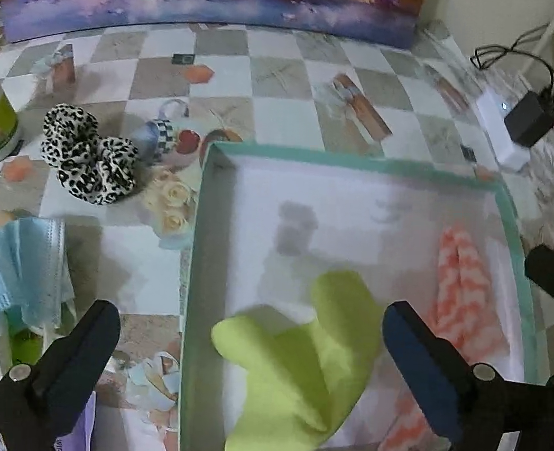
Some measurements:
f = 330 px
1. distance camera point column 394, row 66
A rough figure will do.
around 0.37 meters
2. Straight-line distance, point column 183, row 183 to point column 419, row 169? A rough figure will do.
around 0.20 meters
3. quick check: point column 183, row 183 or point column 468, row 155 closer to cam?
point column 183, row 183
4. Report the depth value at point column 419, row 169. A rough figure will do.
around 0.26 meters
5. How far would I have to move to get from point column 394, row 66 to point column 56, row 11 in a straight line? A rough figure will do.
around 0.46 meters
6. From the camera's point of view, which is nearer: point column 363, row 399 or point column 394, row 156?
point column 363, row 399
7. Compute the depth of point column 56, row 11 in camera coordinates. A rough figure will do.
around 0.28 meters
